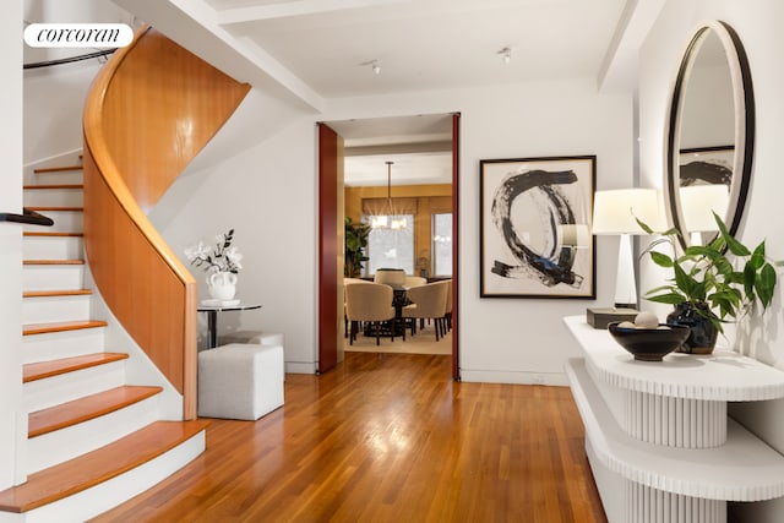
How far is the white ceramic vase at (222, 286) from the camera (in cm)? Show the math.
Endpoints: (207, 282), (237, 282)
Real size ≈ 25.7 cm
Apparent size = 237 − 207 = 30 px
Focal length ≈ 550 px
Depth = focal length × real size / apparent size = 550 × 25.7 / 30 = 471.2 cm
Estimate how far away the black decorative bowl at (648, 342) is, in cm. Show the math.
Endpoints: (607, 329), (689, 332)
Real size ≈ 28.0 cm
Apparent size = √((689 − 607)² + (332 − 329)²) = 82 px
Depth = focal length × real size / apparent size = 550 × 28.0 / 82 = 187.8 cm
